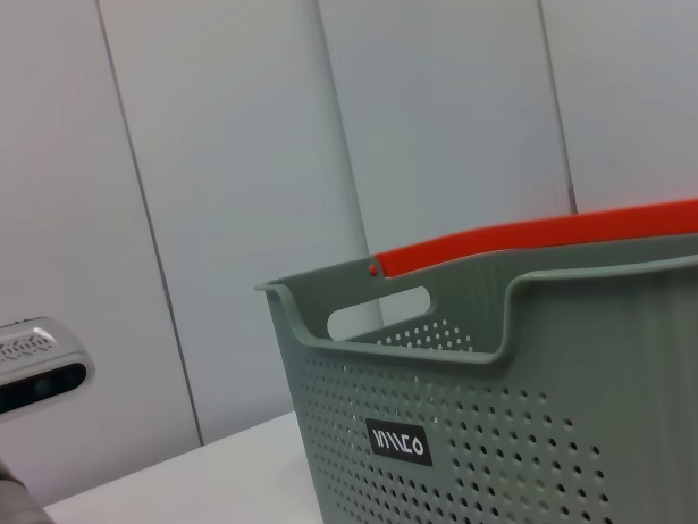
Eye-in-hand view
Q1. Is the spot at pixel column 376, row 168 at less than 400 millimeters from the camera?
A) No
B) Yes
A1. A

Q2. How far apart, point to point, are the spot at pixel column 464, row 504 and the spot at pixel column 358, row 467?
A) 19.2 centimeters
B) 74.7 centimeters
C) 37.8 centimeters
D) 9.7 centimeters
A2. D

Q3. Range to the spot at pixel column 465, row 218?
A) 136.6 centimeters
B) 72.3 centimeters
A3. B

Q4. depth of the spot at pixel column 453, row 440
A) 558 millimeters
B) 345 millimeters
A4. B

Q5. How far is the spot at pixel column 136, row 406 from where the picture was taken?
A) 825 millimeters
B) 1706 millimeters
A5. A

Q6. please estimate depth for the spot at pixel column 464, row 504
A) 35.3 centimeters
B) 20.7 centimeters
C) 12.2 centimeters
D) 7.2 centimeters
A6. A

